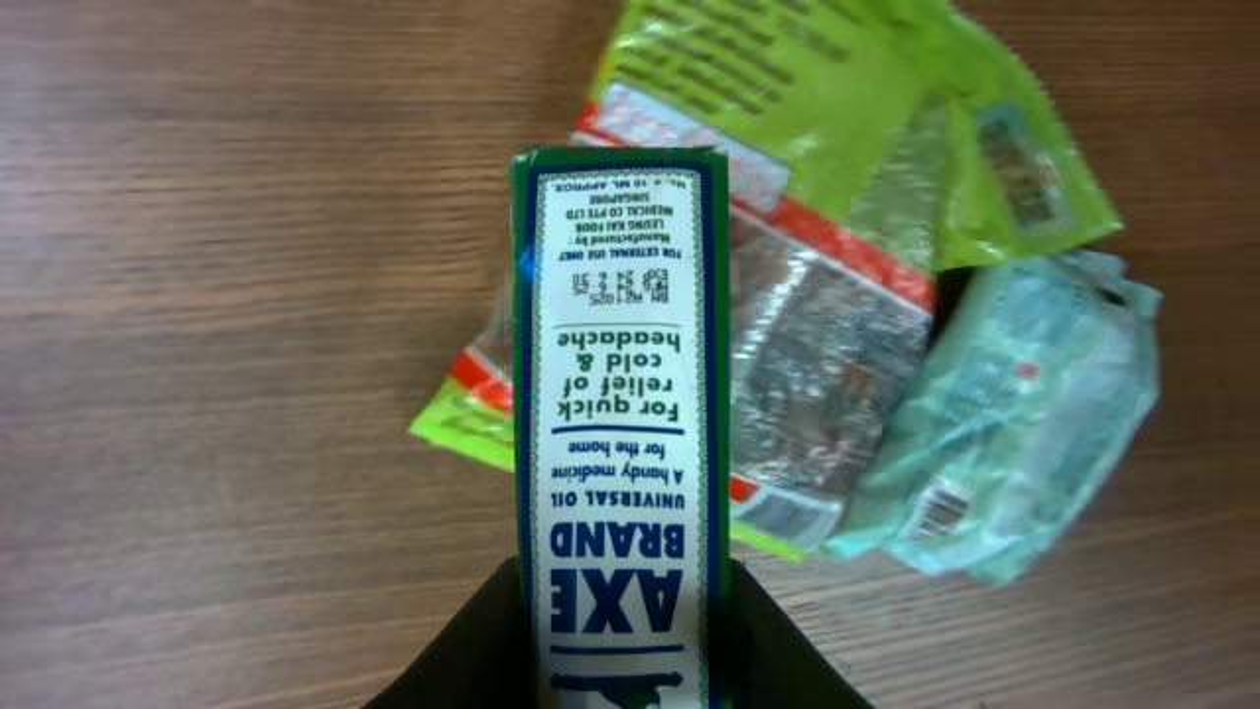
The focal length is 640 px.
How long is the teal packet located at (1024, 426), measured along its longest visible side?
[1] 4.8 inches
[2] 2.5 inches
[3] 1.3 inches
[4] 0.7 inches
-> 1
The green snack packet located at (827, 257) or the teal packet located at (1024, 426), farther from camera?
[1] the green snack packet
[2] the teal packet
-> 2
